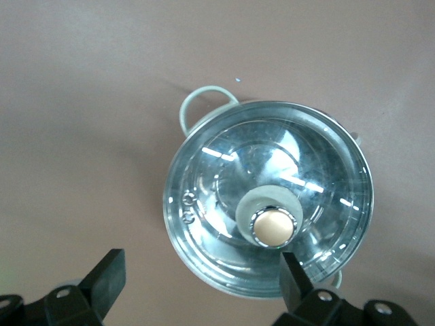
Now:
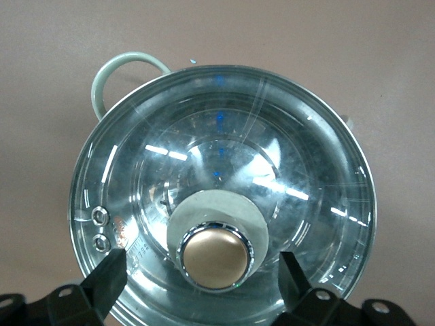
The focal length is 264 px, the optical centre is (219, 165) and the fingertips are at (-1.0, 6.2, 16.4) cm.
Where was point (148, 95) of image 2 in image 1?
[221, 118]
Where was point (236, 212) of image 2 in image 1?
[283, 200]
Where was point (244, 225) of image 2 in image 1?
[289, 208]
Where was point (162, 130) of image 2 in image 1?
[218, 137]
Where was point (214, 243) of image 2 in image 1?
[273, 219]
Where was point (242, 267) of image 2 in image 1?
[290, 233]
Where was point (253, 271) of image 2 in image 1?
[295, 235]
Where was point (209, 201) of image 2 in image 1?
[266, 192]
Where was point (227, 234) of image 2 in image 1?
[280, 213]
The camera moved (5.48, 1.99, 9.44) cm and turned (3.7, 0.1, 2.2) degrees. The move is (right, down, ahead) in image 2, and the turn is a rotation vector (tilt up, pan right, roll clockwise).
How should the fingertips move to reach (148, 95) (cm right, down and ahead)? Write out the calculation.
Same point in image 1: (221, 118)
Lens distortion: small
Corrected for the turn = (221, 118) rotated by (-3.7, -0.1, -2.2) degrees = (219, 135)
Shift in x = 219 − 148 = 71 px
Pixels from centre = 219 − 219 = 0 px
Depth = (focal length × move right − pixels from centre × move ahead) / shift = (264 × 5.48 − 0 × 9.44) / 71 = (1446.72 − 0) / 71 = 1446.72 / 71 = 20.4 cm
Right of the camera = (x − centre x) × depth / focal length = (148 − 219) × 20.4 / 264 = -5.5 cm
Down from the camera = (y − centre y) × depth / focal length = (95 − 165) × 20.4 / 264 = -5.4 cm
Offset = (right, down, depth) − fingertips = (-5.5, -5.4, 20.4) − (-1.0, 6.2, 16.4) = (-4.5, -11.6, 4.0) cm
Between the fingers? no
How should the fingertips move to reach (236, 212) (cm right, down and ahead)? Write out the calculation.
Same point in image 1: (283, 200)
Lens distortion: small
Corrected for the turn = (283, 200) rotated by (-3.7, -0.1, -2.2) degrees = (285, 215)
Shift in x = 285 − 236 = 49 px
Pixels from centre = 285 − 219 = 66 px
Depth = (focal length × move right − pixels from centre × move ahead) / shift = (264 × 5.48 − 66 × 9.44) / 49 = (1446.72 − 623.04) / 49 = 823.68 / 49 = 16.8 cm
Right of the camera = (x − centre x) × depth / focal length = (236 − 219) × 16.8 / 264 = 1.1 cm
Down from the camera = (y − centre y) × depth / focal length = (212 − 165) × 16.8 / 264 = 3.0 cm
Offset = (right, down, depth) − fingertips = (1.1, 3.0, 16.8) − (-1.0, 6.2, 16.4) = (2.1, -3.2, 0.4) cm
Between the fingers? no
